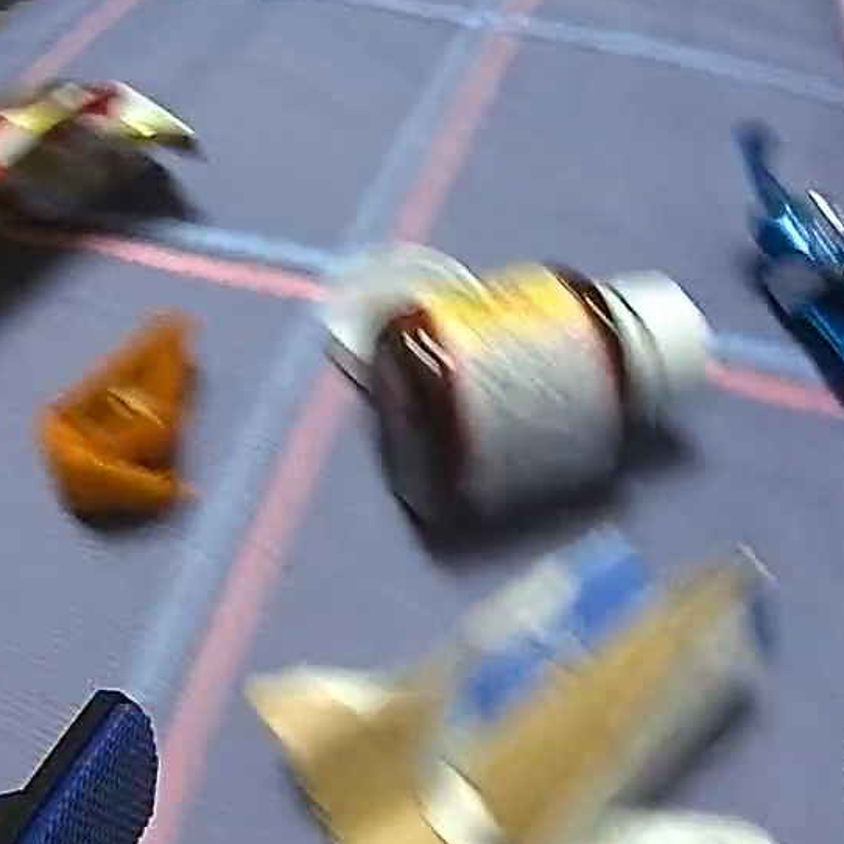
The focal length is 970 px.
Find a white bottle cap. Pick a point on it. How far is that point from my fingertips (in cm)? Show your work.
Where the fingertips would meet: at (512, 720), depth: about 12.9 cm
White bottle cap: at (665, 338), depth: about 19.9 cm
Forward = object depth - fingertip depth = 19.9 - 12.9 = 7.0 cm
Right of the fingertips: about 3.3 cm
Down from the fingertips: about -6.1 cm
Total distance = sqrt(forward^2 + right^2 + down^2) = sqrt(7.0^2 + 3.3^2 + (-6.1)^2) = 9.9 cm
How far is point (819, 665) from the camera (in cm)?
19.3
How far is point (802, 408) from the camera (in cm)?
23.9
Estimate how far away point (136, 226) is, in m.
0.256
